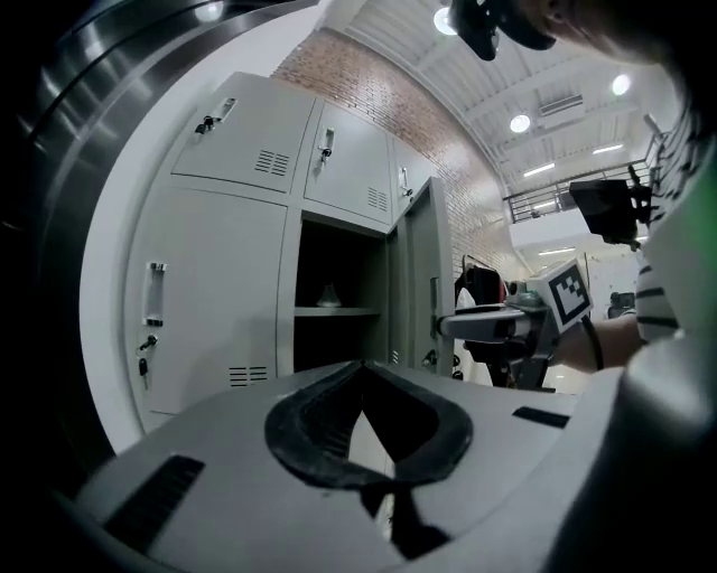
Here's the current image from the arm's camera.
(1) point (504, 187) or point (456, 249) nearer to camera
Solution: point (456, 249)
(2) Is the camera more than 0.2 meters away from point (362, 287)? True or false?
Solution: true
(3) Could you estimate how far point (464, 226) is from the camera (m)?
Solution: 1.81 meters
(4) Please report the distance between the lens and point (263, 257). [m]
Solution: 0.29 meters
